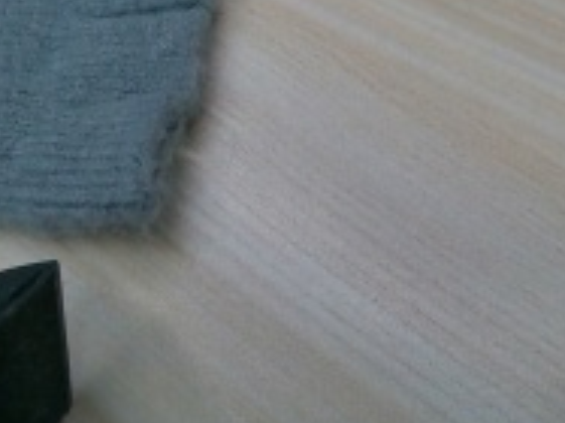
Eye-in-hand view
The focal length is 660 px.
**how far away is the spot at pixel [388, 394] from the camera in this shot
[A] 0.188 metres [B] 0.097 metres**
B

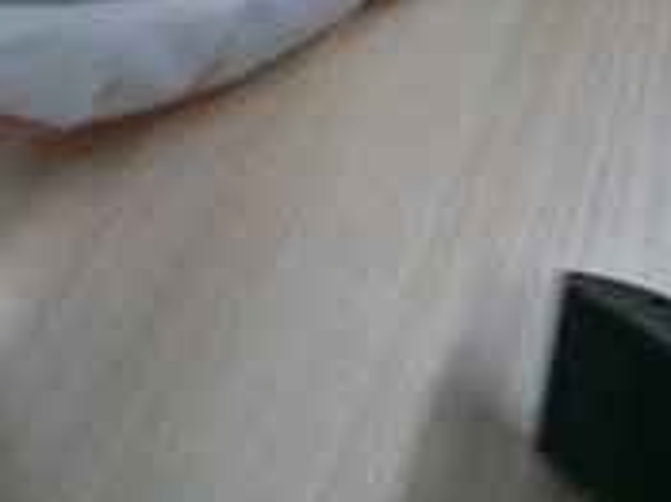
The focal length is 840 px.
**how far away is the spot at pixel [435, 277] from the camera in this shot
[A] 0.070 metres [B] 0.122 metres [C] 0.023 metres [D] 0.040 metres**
B

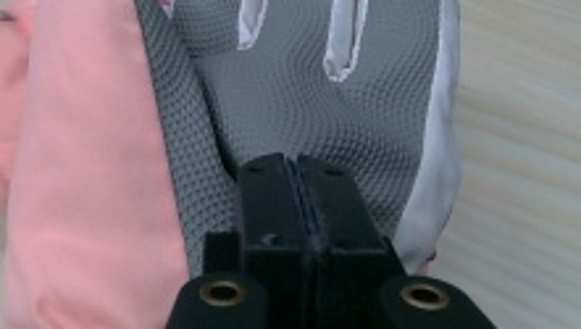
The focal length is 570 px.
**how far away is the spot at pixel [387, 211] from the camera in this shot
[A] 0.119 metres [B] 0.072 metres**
A

